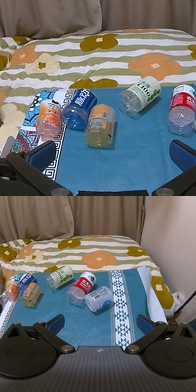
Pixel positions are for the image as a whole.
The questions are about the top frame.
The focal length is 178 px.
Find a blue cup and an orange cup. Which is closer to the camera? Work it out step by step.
Blue cup: at (79, 107), depth: about 38.6 cm
Orange cup: at (100, 125), depth: about 34.5 cm
Comparison: 34.5 < 38.6
Closer: orange cup
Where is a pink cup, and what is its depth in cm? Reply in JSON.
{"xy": [48, 118], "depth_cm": 37.0}
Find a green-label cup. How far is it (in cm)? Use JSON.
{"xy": [140, 98], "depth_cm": 40.4}
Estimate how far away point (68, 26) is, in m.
1.36
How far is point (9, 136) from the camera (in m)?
0.36
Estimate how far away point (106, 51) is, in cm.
106.2
